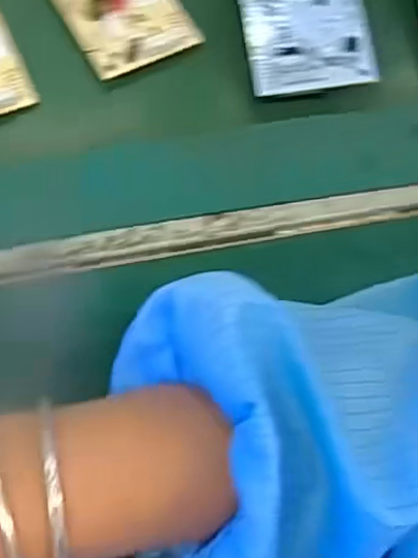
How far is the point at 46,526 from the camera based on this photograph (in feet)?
0.584

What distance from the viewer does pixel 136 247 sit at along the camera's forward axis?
0.300 meters

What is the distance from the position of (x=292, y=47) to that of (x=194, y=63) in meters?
0.048

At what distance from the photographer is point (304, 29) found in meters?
0.333

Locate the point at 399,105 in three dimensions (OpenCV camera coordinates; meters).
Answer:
(0.091, -0.085, 0.337)

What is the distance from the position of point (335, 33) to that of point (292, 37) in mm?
20

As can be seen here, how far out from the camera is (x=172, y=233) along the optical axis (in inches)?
11.99

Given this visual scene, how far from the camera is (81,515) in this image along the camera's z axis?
0.189 m

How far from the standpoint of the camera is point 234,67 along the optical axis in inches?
13.00

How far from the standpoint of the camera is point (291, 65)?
32.8cm

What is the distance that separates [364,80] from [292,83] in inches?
1.31

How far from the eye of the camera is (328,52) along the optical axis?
32.9cm

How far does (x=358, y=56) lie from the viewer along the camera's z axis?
12.94 inches

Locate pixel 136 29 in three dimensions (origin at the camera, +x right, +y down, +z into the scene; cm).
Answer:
(-3.7, -12.6, 33.1)

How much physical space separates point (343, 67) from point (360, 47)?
14mm

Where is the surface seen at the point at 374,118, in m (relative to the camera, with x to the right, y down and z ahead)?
(0.078, -0.078, 0.332)

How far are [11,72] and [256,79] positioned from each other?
0.119m
